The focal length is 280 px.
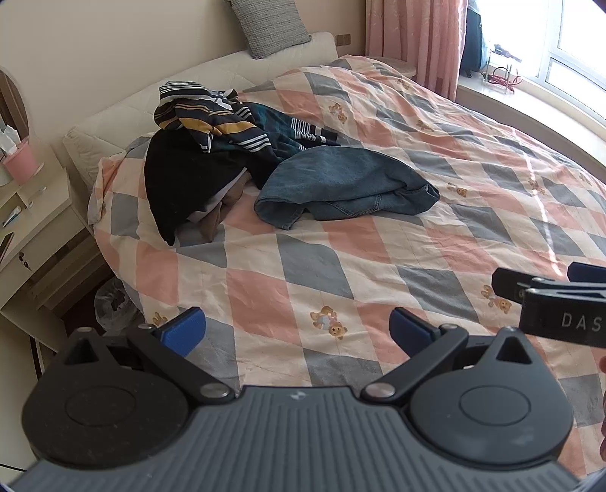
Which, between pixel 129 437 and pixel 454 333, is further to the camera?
pixel 454 333

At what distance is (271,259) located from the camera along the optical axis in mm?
595

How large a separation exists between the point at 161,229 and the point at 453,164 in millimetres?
860

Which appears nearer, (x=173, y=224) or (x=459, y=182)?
(x=173, y=224)

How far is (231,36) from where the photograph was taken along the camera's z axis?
3.609 feet

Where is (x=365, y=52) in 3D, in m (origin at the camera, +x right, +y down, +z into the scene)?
(0.530, -1.484, 1.806)

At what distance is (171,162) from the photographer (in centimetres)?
62.2

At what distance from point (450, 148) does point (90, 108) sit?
4.624 feet

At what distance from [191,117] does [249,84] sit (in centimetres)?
65.1

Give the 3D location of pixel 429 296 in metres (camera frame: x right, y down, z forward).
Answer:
(0.262, 0.112, 0.509)

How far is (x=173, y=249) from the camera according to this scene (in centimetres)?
62.2

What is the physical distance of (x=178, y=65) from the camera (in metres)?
1.014

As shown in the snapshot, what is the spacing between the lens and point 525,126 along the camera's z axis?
123.3cm

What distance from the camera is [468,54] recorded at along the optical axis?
1402 mm

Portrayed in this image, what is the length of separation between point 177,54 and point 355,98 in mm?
827

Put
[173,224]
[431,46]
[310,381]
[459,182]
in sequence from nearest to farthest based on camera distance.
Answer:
[310,381], [173,224], [459,182], [431,46]

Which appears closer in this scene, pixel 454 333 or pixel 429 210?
pixel 454 333

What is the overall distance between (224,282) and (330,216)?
29.3cm

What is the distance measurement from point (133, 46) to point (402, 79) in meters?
1.243

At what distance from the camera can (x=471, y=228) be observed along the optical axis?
61.0 cm

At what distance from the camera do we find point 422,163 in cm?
79.0

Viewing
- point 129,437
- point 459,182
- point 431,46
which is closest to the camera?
point 129,437

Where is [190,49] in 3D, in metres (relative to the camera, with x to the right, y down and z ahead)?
(-0.499, -0.882, 1.009)
